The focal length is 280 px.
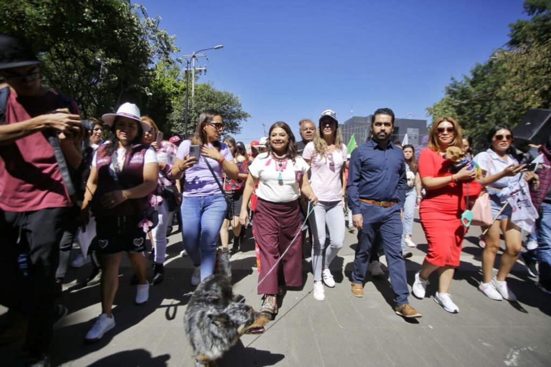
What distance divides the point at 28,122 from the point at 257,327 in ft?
6.66

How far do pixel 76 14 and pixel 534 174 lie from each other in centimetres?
1648

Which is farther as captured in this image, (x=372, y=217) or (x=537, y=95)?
(x=537, y=95)

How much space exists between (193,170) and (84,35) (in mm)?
14374

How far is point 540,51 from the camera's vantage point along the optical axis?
31.9 feet

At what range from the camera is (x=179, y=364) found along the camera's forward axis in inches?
87.4

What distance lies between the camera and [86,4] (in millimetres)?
12406

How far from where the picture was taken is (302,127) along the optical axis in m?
4.86

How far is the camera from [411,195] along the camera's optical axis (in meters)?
5.68

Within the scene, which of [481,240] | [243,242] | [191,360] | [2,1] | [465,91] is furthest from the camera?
[465,91]

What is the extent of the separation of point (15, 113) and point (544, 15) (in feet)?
57.4

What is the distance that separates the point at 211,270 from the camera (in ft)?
10.3

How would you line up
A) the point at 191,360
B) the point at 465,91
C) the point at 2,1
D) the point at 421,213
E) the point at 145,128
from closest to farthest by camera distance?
1. the point at 191,360
2. the point at 145,128
3. the point at 421,213
4. the point at 2,1
5. the point at 465,91

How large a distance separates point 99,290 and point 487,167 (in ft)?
17.6

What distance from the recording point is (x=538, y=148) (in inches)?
144

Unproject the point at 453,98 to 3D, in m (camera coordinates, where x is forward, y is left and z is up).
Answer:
(16.17, -10.42, 5.00)

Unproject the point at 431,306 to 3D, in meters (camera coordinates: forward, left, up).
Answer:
(3.33, -1.88, -1.49)

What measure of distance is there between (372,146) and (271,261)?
184 centimetres

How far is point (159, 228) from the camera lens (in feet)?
12.4

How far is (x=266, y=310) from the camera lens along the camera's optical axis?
2.95 metres

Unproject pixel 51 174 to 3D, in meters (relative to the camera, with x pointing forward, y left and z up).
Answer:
(2.04, 1.66, 0.07)

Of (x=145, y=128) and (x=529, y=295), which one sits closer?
(x=145, y=128)
